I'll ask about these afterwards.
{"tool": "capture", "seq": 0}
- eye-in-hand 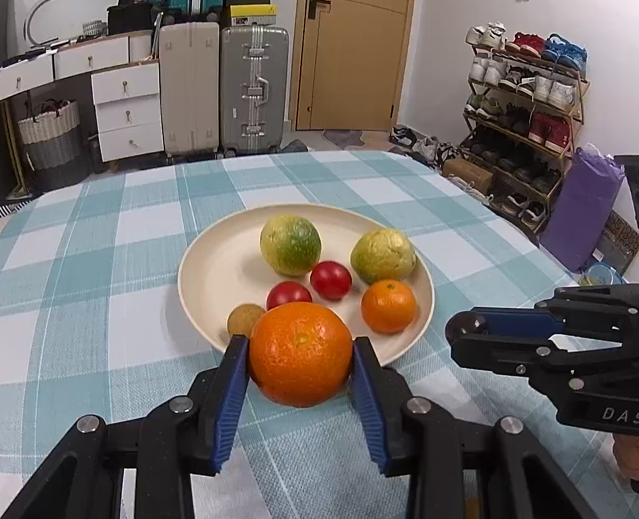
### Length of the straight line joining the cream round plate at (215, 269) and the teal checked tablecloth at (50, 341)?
Approx. 15.6 centimeters

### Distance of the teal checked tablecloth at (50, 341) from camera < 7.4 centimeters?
No

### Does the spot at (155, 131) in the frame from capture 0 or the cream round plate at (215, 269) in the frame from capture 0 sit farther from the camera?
The spot at (155, 131) in the frame from capture 0

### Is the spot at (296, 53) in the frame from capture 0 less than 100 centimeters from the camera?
No

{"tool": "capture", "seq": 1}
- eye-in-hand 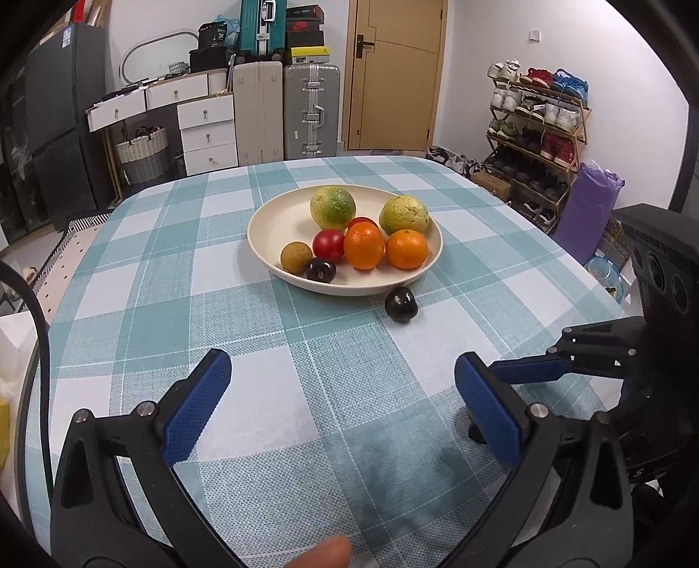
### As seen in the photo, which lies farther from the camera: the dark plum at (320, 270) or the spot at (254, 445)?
The dark plum at (320, 270)

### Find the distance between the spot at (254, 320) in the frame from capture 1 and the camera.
Approx. 20.0 centimeters

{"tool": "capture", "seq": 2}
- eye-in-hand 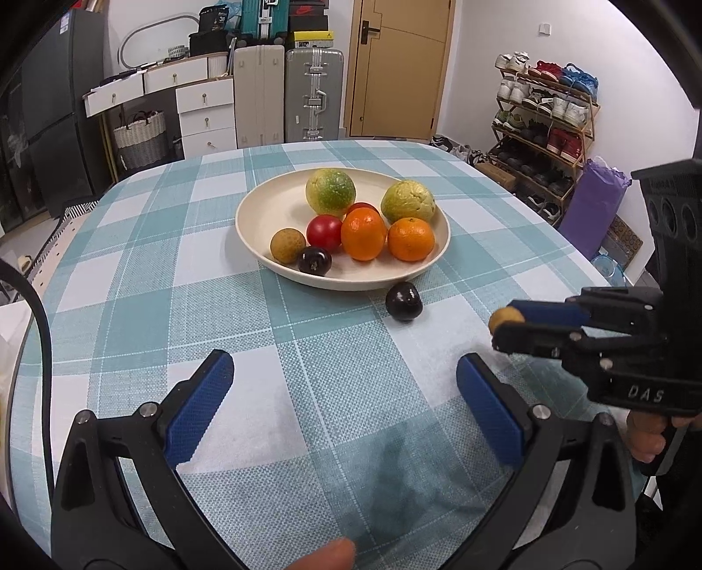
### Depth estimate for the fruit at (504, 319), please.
Approx. 13.9 centimeters

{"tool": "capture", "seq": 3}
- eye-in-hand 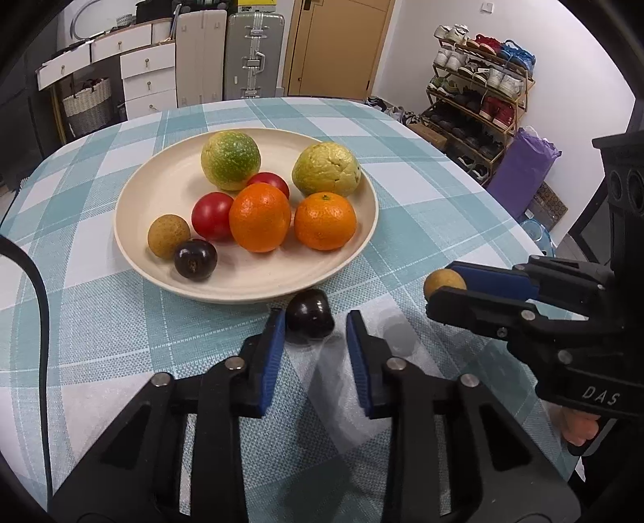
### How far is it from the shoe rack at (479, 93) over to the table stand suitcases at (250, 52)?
Approx. 144.7 centimeters

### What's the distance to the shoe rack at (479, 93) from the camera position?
Approx. 107.9 centimeters

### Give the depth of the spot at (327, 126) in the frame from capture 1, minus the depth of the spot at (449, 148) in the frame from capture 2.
-48.4 centimeters

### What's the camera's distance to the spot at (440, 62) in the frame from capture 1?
Approx. 176.7 centimeters

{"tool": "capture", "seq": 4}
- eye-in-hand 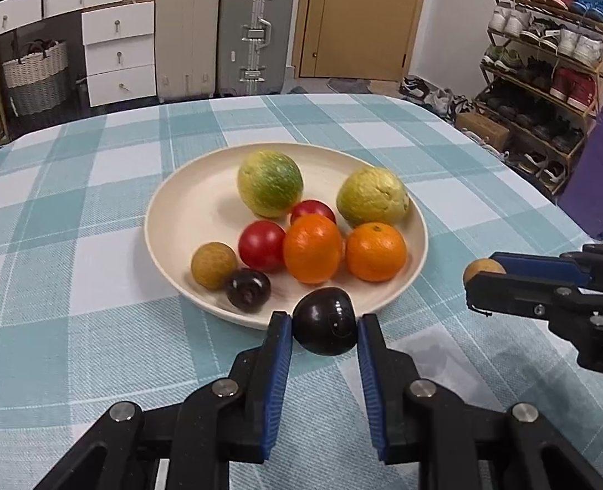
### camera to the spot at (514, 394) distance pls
Approx. 16.3 centimeters

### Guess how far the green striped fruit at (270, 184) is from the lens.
Approx. 22.8 centimeters

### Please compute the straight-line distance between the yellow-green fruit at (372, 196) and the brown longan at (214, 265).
Approx. 11.3 centimeters

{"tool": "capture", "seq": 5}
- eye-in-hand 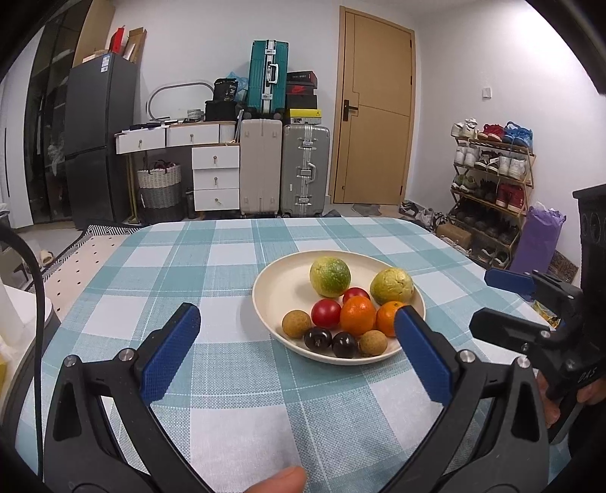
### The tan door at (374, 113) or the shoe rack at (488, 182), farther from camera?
The tan door

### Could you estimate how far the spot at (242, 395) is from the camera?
Approx. 15.3 centimeters

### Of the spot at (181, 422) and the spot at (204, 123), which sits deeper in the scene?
The spot at (204, 123)

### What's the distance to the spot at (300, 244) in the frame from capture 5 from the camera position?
Approx. 41.5 centimeters

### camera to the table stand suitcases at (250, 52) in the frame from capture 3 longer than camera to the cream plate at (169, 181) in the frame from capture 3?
Yes

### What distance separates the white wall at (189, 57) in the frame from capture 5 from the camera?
Approx. 141.4 centimeters

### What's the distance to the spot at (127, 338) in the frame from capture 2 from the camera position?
Approx. 14.9 centimeters

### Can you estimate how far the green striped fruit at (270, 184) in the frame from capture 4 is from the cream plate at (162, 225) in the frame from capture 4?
Approx. 8.0 centimeters

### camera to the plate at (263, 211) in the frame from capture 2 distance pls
Approx. 25.9 centimeters

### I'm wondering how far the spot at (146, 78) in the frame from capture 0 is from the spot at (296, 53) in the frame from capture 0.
Approx. 106.5 centimeters

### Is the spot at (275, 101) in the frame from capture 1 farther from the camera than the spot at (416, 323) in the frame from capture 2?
Yes

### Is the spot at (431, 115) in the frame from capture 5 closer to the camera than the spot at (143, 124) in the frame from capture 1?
No

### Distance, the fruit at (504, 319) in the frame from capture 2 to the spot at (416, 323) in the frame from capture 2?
Approx. 6.4 centimeters

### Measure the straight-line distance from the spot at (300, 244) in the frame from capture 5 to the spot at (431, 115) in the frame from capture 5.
Approx. 238.6 centimeters

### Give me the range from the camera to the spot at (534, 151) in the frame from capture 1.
Approx. 118.4 centimeters

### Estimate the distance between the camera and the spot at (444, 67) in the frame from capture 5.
Approx. 150.3 centimeters

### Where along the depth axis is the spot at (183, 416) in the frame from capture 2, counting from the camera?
Approx. 6.5 centimeters

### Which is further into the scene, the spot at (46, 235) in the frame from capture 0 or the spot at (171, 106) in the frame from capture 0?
The spot at (171, 106) in the frame from capture 0

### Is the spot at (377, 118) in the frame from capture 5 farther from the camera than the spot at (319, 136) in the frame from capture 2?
Yes

